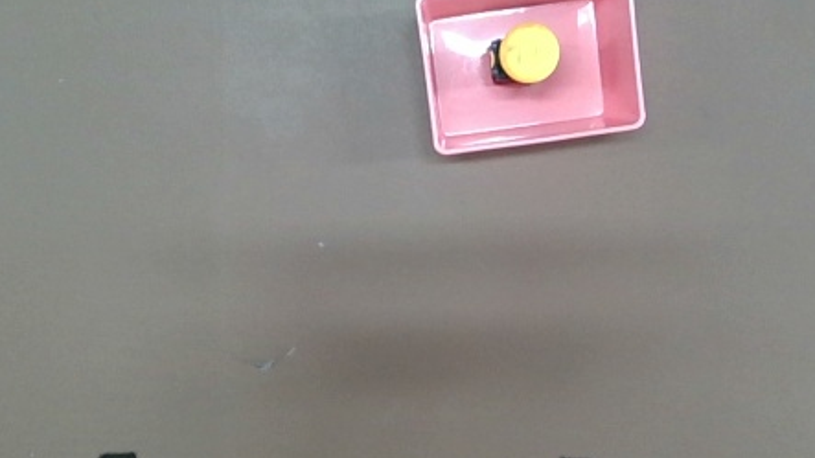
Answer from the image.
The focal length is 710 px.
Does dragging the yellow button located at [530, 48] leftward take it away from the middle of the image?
no
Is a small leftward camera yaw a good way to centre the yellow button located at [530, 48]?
no
